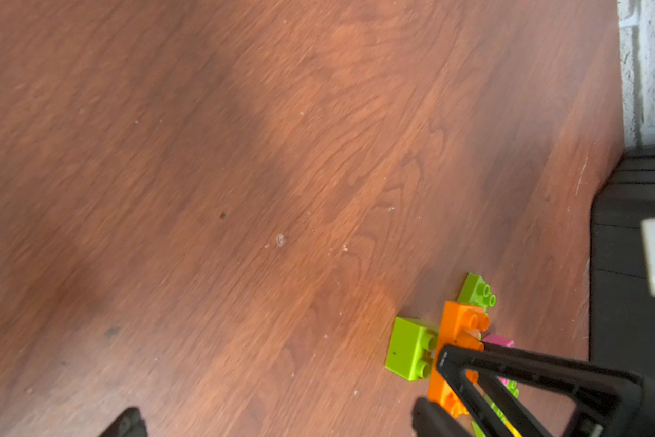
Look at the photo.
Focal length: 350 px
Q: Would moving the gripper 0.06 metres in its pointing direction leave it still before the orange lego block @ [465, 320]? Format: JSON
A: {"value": true}
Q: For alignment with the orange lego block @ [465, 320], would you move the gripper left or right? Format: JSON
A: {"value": "right"}
